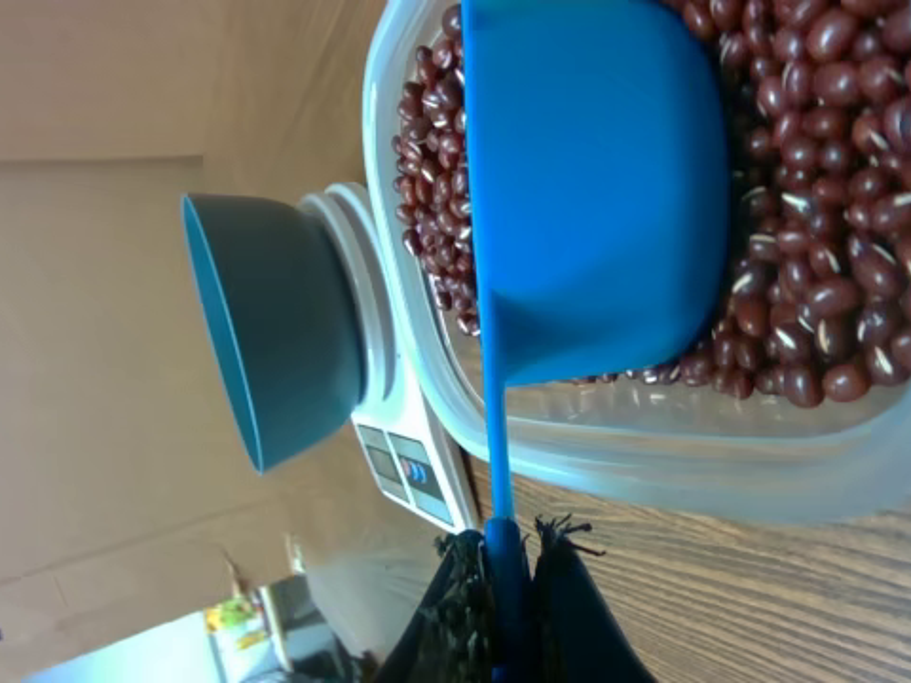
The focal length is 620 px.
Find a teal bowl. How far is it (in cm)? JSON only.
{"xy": [278, 302], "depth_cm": 30.1}
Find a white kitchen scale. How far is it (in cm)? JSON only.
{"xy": [412, 454], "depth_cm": 37.4}
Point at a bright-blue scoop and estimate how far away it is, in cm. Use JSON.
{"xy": [594, 107], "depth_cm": 10.7}
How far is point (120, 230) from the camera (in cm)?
101.6
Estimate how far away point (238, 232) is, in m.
0.304
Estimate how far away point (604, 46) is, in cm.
10.9
